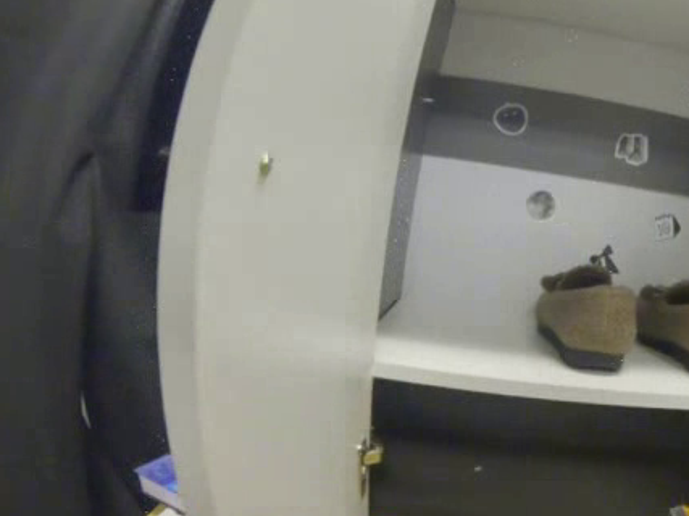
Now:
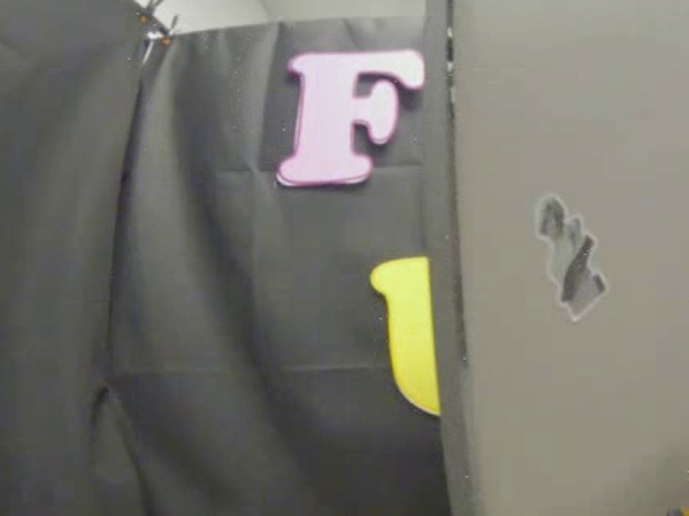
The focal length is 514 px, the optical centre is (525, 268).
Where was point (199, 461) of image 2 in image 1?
[151, 236]
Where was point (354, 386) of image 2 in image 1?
hidden
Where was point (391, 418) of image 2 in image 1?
hidden
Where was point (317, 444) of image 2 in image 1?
hidden
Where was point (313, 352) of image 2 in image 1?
hidden
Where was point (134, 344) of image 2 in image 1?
[128, 125]
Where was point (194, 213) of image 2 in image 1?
hidden
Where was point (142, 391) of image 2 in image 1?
[122, 166]
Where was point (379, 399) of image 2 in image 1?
hidden
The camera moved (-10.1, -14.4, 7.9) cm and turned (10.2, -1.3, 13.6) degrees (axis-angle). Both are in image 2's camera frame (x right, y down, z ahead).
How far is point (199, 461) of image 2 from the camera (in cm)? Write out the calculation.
Same point in image 1: (151, 236)
Lens distortion: too large to triangulate
Depth ~ 70.3 cm
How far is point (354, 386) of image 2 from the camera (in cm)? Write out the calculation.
Same point in image 1: hidden, so can't triangulate
Depth ~ 84.8 cm
